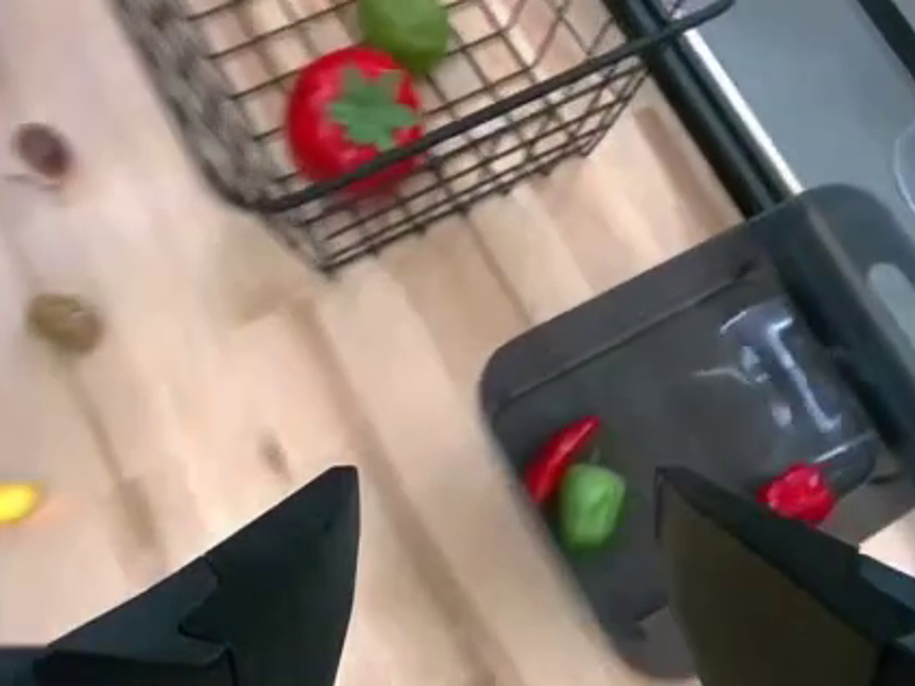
Which direction, left or right, would the red tomato-like toy seen at (353, 113) travel in this view if relocated farther from the gripper on the same side? Answer in JSON. Answer: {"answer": "left"}
A robot computes the horizontal offset from the slim red chilli seen at (557, 457) to the red tomato-like toy seen at (353, 113) in image pixels, with x increasing rightward. Is that offset positive or negative? Answer in JSON. Answer: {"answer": "negative"}
Printing this photo line by line beginning at the top, would the red tomato-like toy seen at (353, 113) start printing later than the slim red chilli seen at (557, 457)? Answer in JSON. Answer: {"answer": "no"}
